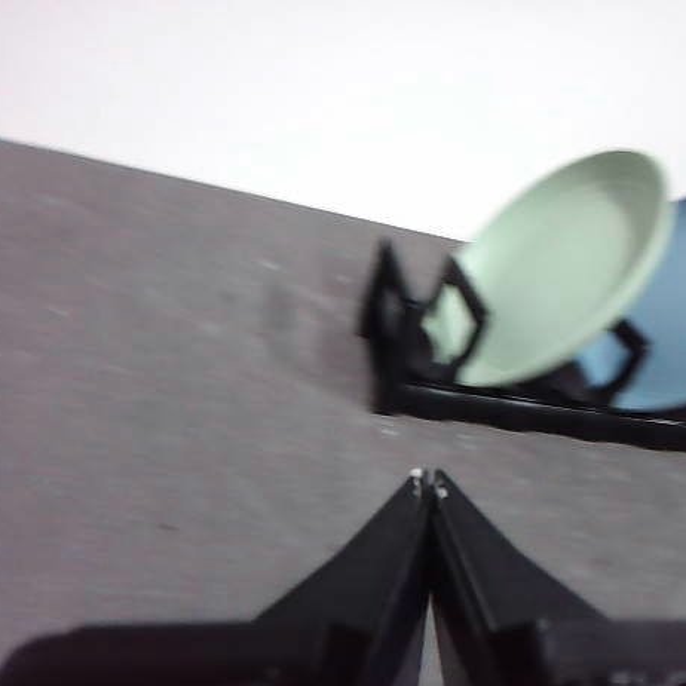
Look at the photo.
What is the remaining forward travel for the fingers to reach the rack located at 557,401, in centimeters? 31.0
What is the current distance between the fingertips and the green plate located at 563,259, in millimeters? 378
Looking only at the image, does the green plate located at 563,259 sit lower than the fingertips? no
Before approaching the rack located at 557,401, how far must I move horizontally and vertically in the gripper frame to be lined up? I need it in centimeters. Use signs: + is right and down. [8.9, 12.0]
